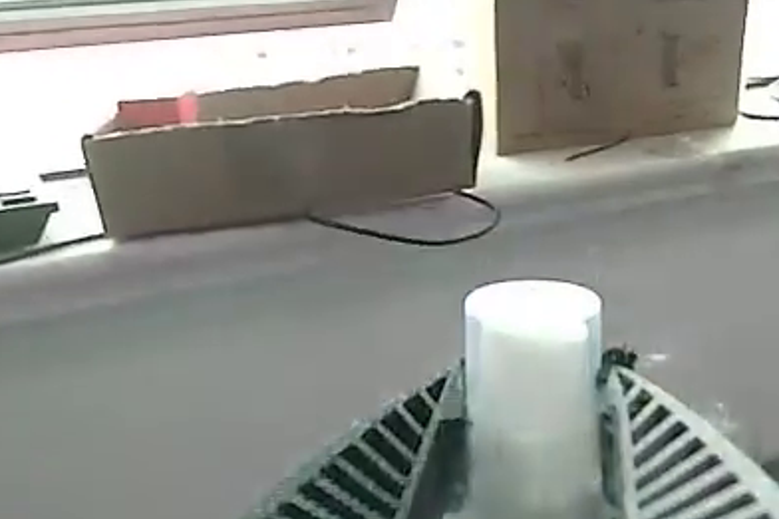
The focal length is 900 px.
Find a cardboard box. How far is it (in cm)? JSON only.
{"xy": [344, 144], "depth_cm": 41.9}
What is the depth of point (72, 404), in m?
0.453
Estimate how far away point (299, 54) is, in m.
0.881
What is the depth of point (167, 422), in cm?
47.6
